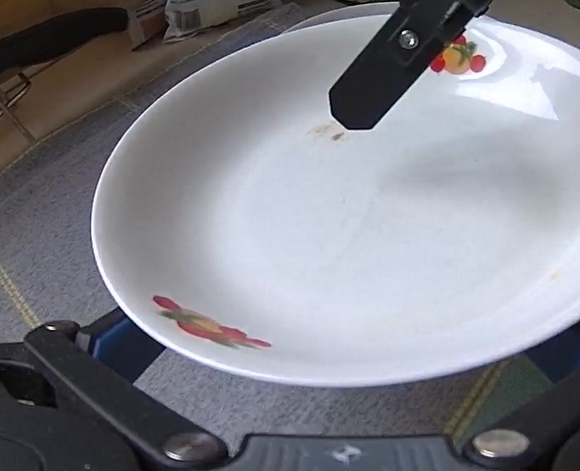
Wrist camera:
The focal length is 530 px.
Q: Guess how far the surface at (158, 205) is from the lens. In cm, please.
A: 16.7 cm
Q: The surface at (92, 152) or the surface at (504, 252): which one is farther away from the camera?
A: the surface at (92, 152)
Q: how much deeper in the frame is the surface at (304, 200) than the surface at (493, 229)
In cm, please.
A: 2.5 cm
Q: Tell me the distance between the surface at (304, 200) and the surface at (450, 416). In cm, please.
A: 10.1 cm
